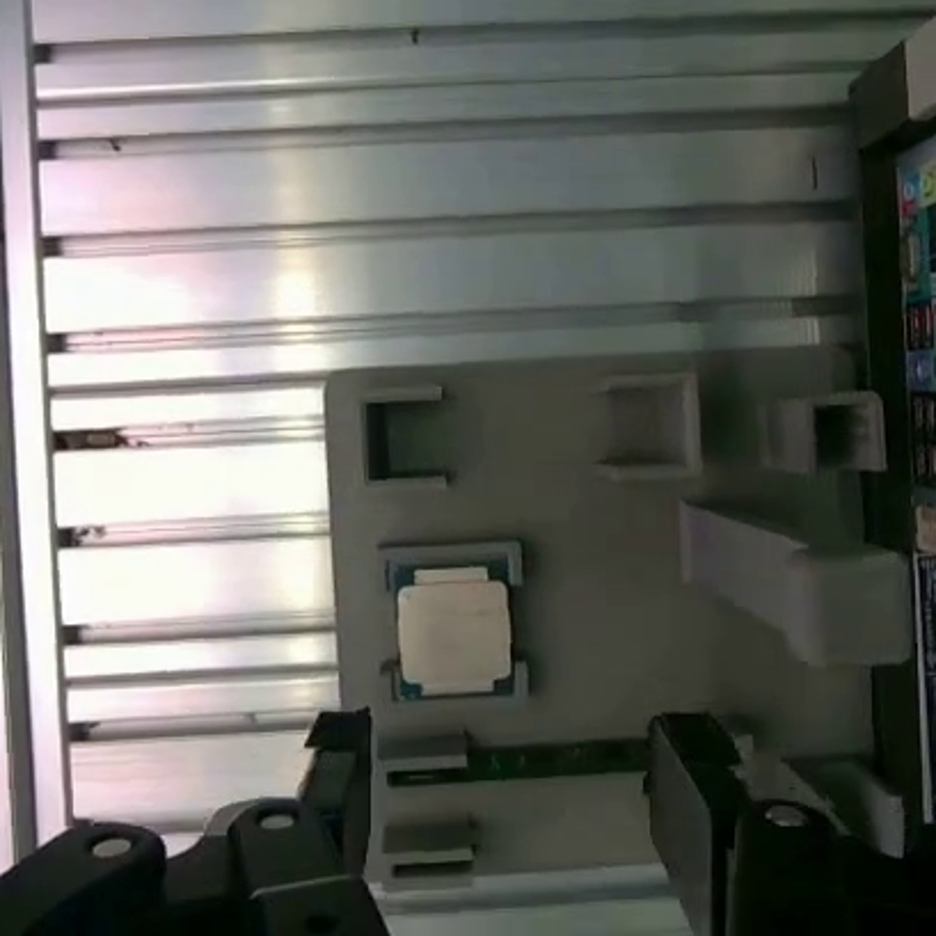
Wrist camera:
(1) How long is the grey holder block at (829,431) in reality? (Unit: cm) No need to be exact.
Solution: 5 cm
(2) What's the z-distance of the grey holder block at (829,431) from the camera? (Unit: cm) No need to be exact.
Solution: 35 cm
